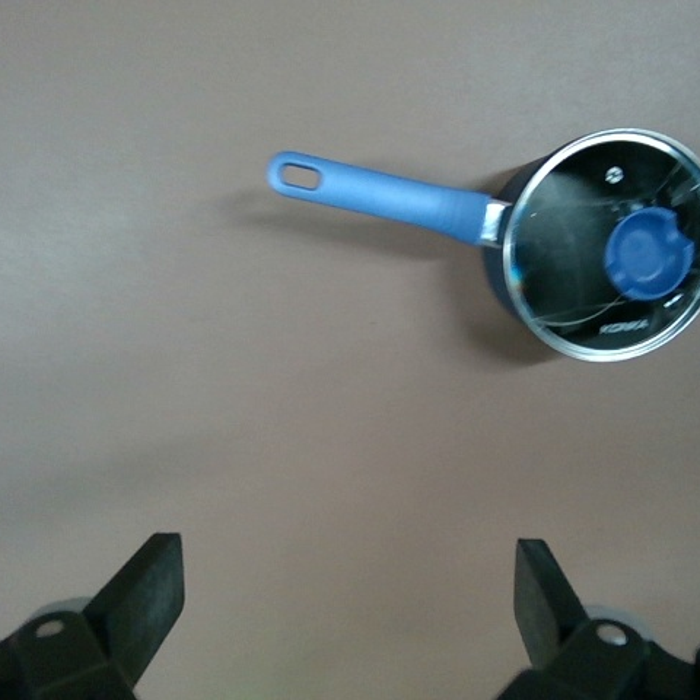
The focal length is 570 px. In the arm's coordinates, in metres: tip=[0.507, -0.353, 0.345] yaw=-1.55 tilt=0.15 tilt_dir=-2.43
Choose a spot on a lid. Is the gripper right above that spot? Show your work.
Lid: pixel (582, 283)
Going straight down, the gripper lands at: (336, 348)
Error right in the image ≈ 0.187 m
Error up in the image ≈ 0.059 m
Image right, in the arm's axes = (cos(yaw), sin(yaw)) = (cos(-1.55), sin(-1.55)) = (0.021, -1.000)
Image up, in the arm's axes = (-sin(yaw), cos(yaw)) = (1.000, 0.021)
Move = error right × image right + error up × image up = 0.187 × (0.021, -1.000) + 0.059 × (1.000, 0.021) = (0.063, -0.186) m
Target = tip + move = (0.507, -0.353) + (0.063, -0.186) = (0.570, -0.539) m
Length of the move = √(0.063² + (-0.186)²) = 0.196 m
Lined up (within 0.02 m)? 0.196 ≥ 0.02, so no
